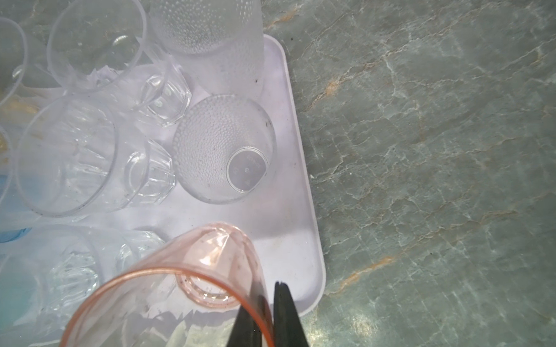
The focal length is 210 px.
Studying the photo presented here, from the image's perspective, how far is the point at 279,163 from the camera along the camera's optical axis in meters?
0.217

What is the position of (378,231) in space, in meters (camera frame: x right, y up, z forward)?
(0.092, -0.051, 0.202)

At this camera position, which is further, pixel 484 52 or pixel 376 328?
pixel 484 52

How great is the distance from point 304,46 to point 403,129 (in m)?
0.135

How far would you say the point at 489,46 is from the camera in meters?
0.226

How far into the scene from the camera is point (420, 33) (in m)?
0.234

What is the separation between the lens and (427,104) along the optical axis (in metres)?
0.220

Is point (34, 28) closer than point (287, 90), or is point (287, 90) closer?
point (287, 90)

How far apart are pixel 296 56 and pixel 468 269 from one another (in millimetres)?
252

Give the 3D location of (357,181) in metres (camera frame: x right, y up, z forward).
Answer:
(0.077, -0.007, 0.211)

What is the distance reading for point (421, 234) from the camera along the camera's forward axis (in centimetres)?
20.0

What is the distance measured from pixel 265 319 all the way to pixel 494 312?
22.1 cm

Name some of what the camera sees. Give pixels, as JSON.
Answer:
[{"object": "pink glass", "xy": [180, 281]}]

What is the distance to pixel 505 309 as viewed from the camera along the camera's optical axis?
0.186 metres

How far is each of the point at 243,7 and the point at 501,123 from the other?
251mm

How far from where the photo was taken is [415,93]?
0.732 ft

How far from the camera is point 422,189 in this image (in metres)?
0.206

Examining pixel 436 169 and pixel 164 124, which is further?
pixel 164 124
